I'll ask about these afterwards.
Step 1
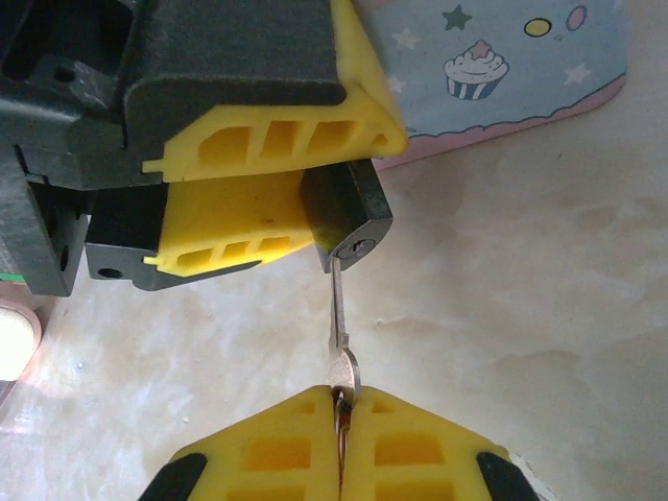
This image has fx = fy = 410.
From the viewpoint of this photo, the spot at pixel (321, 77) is 71 millimeters away.
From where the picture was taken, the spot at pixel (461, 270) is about 124 millimeters away.
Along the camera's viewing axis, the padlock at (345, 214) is 94 millimeters out.
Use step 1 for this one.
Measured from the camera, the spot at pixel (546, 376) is 100 millimeters away.
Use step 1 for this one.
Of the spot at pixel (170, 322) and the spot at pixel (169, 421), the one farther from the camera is the spot at pixel (170, 322).
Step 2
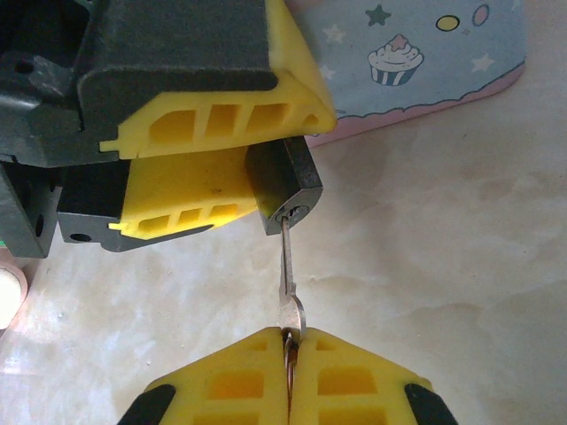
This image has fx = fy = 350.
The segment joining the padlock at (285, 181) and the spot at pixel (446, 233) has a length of 56 millimeters.
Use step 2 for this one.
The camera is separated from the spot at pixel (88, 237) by 97 millimeters.
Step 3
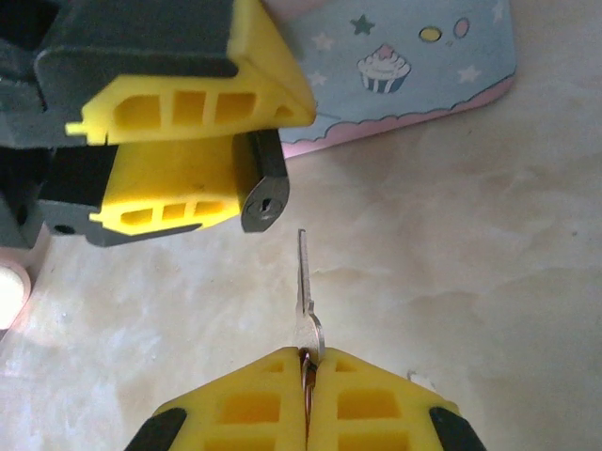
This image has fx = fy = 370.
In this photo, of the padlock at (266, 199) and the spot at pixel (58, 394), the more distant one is the spot at pixel (58, 394).
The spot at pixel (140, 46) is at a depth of 73 millimeters.
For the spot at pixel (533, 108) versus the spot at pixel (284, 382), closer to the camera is the spot at pixel (284, 382).
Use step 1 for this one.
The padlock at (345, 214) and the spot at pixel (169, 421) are 130 millimeters apart.
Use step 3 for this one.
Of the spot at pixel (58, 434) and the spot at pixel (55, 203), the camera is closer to the spot at pixel (55, 203).
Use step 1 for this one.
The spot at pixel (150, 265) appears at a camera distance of 98 millimeters.
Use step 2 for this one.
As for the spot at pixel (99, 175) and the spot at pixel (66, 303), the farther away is the spot at pixel (66, 303).
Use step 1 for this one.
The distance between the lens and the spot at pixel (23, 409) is 247 millimeters.
